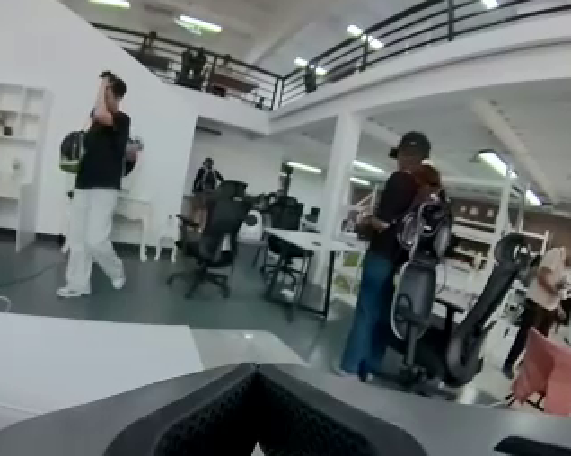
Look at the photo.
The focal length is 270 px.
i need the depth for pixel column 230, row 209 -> I'd say 239 cm.
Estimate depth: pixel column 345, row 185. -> It's roughly 352 cm from the lens.
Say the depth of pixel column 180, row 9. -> It's about 562 cm away.
